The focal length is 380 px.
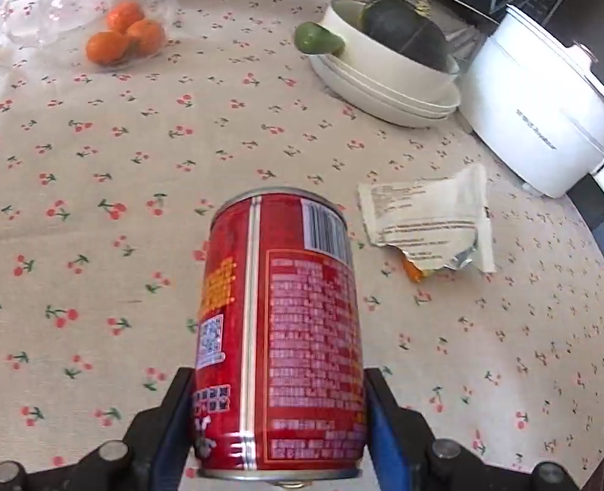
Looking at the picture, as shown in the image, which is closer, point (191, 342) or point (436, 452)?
point (436, 452)

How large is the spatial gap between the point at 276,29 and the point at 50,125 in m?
0.296

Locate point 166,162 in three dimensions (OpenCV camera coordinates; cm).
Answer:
(-9.1, -5.8, 24.1)

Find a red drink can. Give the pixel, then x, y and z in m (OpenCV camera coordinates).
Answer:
[288,327], at (-0.003, 0.020, 0.093)

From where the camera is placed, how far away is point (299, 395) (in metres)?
0.085

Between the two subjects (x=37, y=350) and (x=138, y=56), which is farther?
(x=138, y=56)

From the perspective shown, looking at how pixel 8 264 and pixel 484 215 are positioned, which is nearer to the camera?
pixel 8 264

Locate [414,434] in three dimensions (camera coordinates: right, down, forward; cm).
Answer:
(2.8, 4.4, 8.0)

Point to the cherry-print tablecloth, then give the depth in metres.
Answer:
(49, 266), 0.174 metres

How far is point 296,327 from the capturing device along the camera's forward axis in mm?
93

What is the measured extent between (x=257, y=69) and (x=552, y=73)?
0.321 meters

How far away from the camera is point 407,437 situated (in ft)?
0.258

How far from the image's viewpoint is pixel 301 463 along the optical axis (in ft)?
0.254

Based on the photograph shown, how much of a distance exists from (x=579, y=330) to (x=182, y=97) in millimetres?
435

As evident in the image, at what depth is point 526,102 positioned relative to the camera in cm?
35.5

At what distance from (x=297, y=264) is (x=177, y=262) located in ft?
0.400

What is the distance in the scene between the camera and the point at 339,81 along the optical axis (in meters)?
0.328

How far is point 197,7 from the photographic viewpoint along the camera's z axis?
374mm

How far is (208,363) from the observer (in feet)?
0.309
